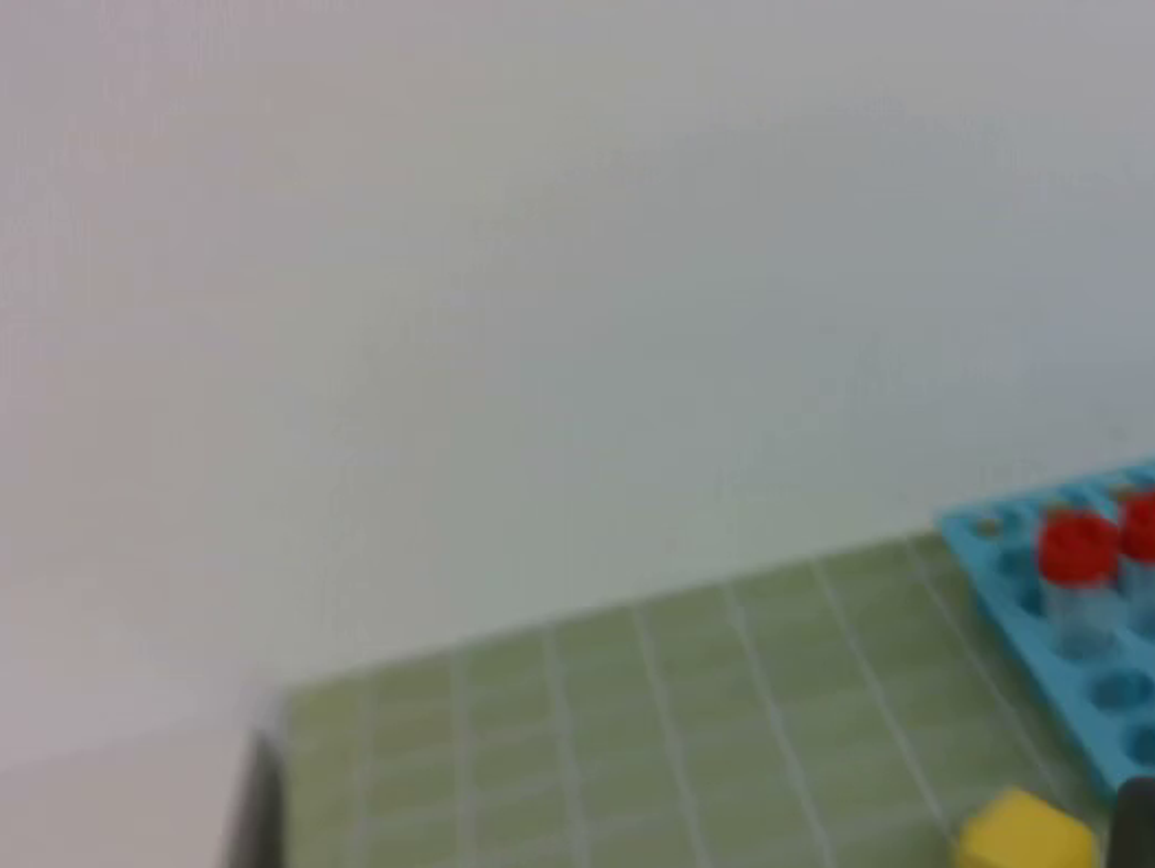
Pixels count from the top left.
> Which side should I shove the red cap located at 1074,541 from, right or left, so it slides out of the frame across the closer side edge?
left
> If someone viewed this photo upside down, would the red cap located at 1074,541 look lower than the yellow cube located at 1026,858 to them?
yes
> If this picture were rotated 90 degrees clockwise, which of the red cap located at 1074,541 or the yellow cube located at 1026,858 would be further left?
the yellow cube
